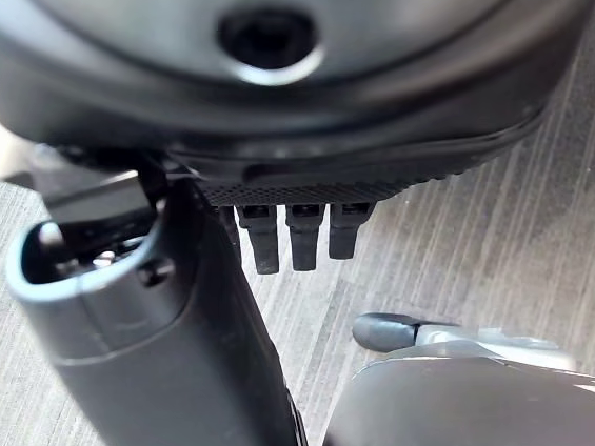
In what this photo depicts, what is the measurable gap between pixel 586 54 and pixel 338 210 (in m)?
0.744

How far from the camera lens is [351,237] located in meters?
0.155

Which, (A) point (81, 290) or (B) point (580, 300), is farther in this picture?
(B) point (580, 300)

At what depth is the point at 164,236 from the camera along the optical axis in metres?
0.057

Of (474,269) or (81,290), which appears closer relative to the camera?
(81,290)

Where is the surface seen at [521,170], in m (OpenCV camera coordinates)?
(0.399, -0.092, 0.584)

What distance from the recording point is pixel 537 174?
0.578 m

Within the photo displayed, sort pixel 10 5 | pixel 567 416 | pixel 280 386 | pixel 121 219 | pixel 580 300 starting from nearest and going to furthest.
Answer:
pixel 10 5
pixel 121 219
pixel 280 386
pixel 567 416
pixel 580 300

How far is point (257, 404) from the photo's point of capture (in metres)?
0.078

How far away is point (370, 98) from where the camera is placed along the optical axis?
0.051 metres

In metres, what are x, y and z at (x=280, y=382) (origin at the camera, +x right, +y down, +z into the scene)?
(-0.005, 0.048, 0.095)

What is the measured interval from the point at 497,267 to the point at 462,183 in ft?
0.528

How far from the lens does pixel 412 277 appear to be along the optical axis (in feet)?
1.961

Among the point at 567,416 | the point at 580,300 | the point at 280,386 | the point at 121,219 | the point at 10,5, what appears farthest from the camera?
the point at 580,300

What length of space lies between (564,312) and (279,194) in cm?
66.0

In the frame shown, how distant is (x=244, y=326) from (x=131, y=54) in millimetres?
58

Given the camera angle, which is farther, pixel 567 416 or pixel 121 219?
pixel 567 416

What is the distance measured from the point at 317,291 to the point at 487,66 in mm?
604

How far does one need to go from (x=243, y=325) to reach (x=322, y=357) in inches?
23.40

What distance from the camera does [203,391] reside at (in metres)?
0.065

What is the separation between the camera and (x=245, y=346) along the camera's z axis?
7.4 centimetres

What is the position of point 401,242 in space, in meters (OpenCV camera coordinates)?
(0.197, 0.038, 0.609)

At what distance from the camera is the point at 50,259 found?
5.9 centimetres
